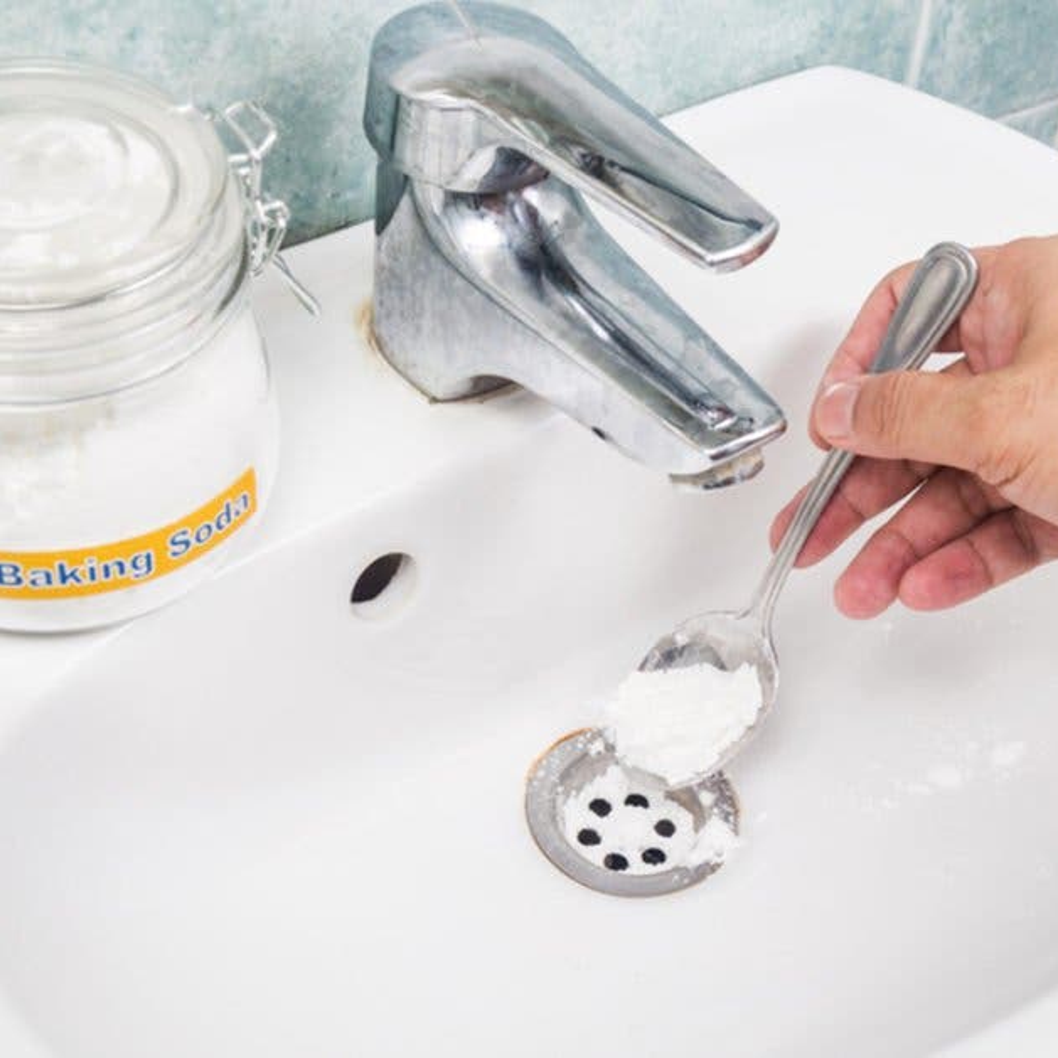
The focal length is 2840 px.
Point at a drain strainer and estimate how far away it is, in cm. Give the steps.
Position in the image: (625, 822)
Opposite edges: (526, 789), (726, 853)
Size in the image = sqrt((726 - 526)^2 + (853 - 789)^2) = 210 px
Actual size ≈ 6.0 cm
Distance from the camera = focal length * actual size / size in the image = 2840 * 6.0 / 210 = 81.1 cm
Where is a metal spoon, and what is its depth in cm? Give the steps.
Position in the image: (758, 615)
Opposite edges: (678, 785), (961, 248)
Size in the image = sqrt((961 - 678)^2 + (785 - 248)^2) = 607 px
Actual size ≈ 16.7 cm
Distance from the camera = focal length * actual size / size in the image = 2840 * 16.7 / 607 = 78.1 cm
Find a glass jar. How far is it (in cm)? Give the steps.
Position in the image: (39, 341)
Opposite edges: (10, 61), (63, 627)
Size in the image = sqrt((63 - 10)^2 + (627 - 61)^2) = 568 px
Actual size ≈ 13.3 cm
Distance from the camera = focal length * actual size / size in the image = 2840 * 13.3 / 568 = 66.5 cm
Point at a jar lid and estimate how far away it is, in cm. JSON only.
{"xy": [19, 184], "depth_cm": 66.1}
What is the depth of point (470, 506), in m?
0.774
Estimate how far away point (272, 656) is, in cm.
75.1
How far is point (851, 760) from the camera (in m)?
0.817
